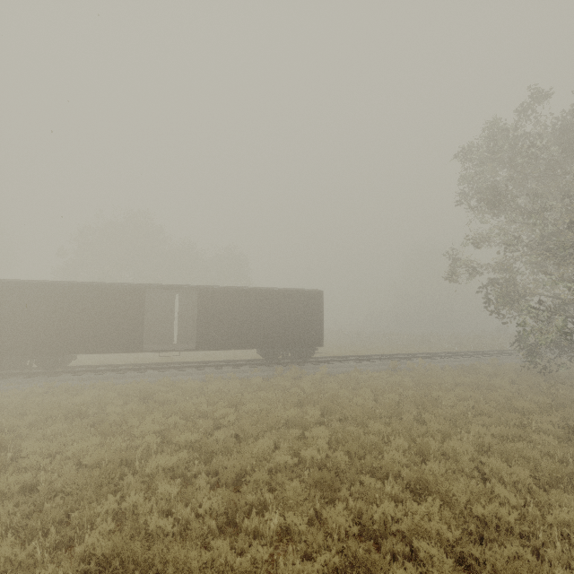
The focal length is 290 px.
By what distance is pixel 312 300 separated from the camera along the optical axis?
61.4 ft

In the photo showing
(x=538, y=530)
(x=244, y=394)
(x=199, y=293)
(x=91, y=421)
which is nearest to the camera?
(x=538, y=530)

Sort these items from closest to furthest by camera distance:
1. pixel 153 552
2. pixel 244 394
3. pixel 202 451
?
pixel 153 552 < pixel 202 451 < pixel 244 394

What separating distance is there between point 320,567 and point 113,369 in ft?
51.1

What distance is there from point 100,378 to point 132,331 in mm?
2744

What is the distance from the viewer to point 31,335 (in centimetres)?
1437

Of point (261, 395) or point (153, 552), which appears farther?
point (261, 395)

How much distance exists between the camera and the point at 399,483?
615cm

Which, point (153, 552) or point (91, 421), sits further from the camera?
point (91, 421)

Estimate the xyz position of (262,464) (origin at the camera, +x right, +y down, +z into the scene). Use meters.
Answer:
(-0.59, 4.21, 6.82)

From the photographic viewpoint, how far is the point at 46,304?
48.1ft

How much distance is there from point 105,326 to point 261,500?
13477 mm

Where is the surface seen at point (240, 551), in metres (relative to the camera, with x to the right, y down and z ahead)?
(-0.73, 4.17, 4.53)

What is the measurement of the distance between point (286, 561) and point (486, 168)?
1702cm

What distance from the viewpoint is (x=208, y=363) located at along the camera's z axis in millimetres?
18641

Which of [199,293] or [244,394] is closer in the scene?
[244,394]

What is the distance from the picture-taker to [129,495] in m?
5.62

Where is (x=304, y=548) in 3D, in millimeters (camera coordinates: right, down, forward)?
(273, 4085, 4484)

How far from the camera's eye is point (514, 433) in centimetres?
820

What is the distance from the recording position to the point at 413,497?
18.9ft

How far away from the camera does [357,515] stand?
17.3 ft
